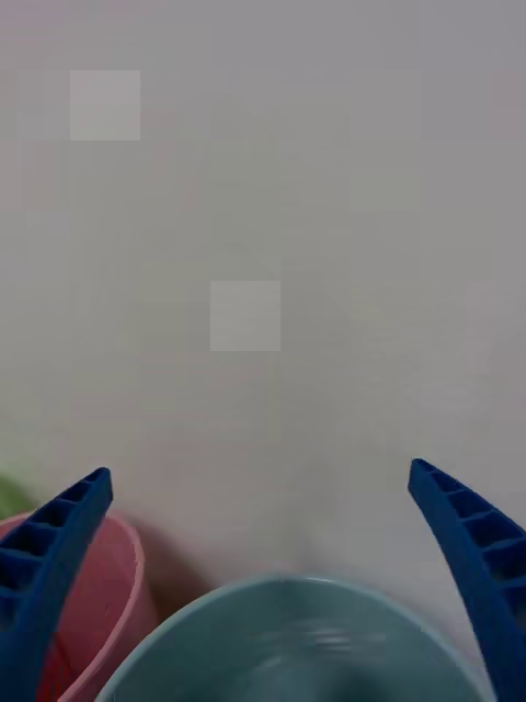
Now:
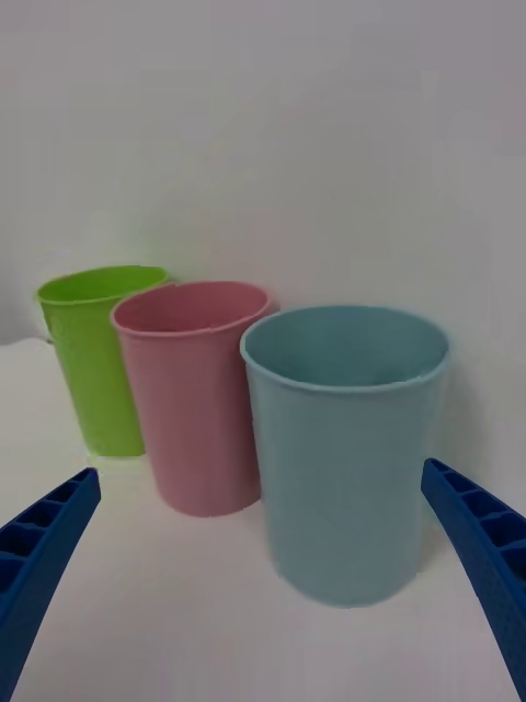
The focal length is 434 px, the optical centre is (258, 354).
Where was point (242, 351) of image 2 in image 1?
out of view
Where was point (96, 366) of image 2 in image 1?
out of view
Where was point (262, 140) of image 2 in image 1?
[90, 291]
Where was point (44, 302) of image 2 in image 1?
out of view
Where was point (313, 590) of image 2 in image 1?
out of view
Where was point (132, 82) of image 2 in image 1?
out of view
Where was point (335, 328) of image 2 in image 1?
[258, 613]
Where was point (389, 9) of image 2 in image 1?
[261, 74]
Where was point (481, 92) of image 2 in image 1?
[463, 215]
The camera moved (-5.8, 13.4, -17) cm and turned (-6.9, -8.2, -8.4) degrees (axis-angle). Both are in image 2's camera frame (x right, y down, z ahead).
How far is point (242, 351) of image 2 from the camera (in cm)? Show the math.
Match in image 1: out of view, so can't triangulate
Depth by eye ≈ 33.9 cm
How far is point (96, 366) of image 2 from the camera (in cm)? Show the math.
Match in image 1: out of view, so can't triangulate
Depth by eye ≈ 51.7 cm
